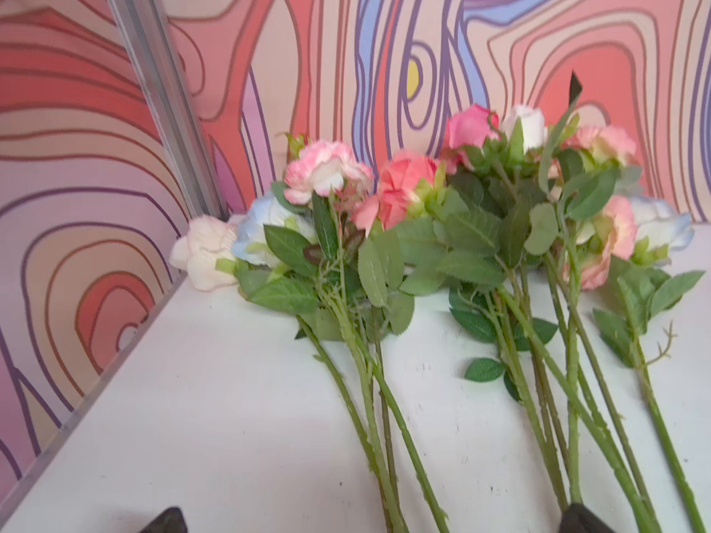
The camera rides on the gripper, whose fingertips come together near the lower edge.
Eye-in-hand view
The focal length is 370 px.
Tell me if the single stem at pixel <664, 440> is further right than the fingers. True or false?
=> True
If the hand keeps moving straight where it points, how far until the fingertips are level with the single stem at pixel <664, 440>? Use a full sentence.
=> In the gripper's forward direction, the gap from the tips to the single stem at pixel <664, 440> measures 0.114 metres.
